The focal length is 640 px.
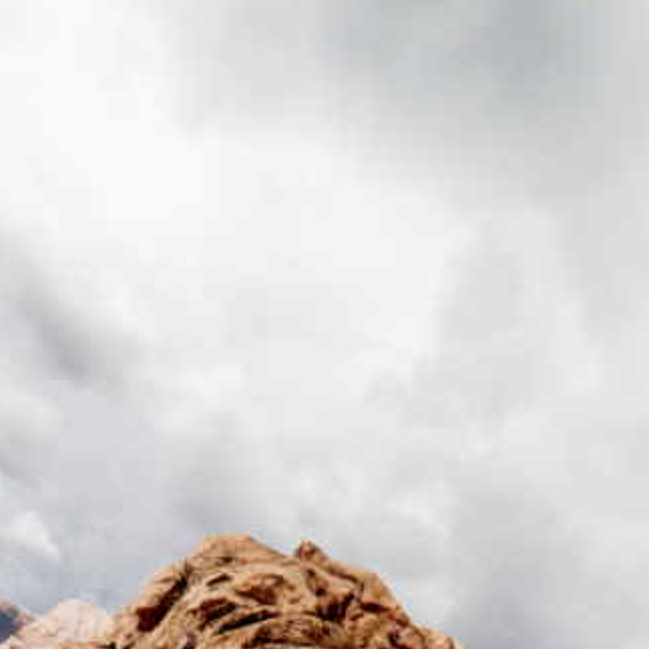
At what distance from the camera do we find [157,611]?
33.6m

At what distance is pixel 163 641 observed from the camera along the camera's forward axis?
102ft

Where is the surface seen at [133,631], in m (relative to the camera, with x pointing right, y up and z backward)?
(-11.06, -18.31, -33.56)

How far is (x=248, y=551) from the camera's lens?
39.6 m

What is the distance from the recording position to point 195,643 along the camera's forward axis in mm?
31113

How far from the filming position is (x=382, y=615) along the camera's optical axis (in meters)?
38.3

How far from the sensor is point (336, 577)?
131ft

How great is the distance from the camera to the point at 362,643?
36450mm

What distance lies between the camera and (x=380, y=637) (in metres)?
37.2

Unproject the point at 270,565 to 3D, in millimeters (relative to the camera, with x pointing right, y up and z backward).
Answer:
(-3263, -15068, -36386)

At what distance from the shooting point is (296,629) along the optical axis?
33160 millimetres
